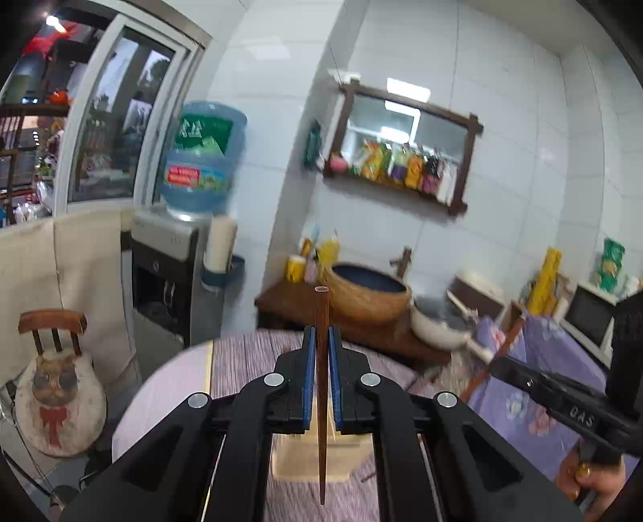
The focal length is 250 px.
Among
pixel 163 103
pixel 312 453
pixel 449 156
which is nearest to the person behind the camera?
pixel 312 453

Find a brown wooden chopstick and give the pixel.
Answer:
(322, 402)

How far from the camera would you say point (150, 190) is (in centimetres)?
78.6

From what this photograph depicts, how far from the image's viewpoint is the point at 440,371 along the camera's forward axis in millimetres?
825

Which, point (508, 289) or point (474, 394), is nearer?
point (474, 394)

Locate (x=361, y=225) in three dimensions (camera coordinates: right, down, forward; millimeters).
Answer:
(197, -222, 1223)

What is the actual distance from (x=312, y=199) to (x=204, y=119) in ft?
2.354

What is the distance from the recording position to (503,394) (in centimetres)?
70.7

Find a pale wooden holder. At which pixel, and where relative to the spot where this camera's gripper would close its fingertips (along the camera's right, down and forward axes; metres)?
(293,458), offset (-0.038, 0.222, 0.132)

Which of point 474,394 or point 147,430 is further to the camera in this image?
point 474,394

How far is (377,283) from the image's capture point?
1.146m

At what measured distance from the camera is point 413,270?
4.003ft

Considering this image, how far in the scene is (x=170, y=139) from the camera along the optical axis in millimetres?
760

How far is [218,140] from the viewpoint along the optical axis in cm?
66.7

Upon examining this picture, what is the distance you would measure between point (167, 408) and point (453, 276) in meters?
1.318

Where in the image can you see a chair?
[56,386]

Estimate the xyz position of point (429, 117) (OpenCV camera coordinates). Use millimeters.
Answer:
(555, -790, 1013)

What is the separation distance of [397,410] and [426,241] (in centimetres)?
123.6

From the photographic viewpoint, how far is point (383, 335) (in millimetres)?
867

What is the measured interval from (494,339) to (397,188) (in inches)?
30.68
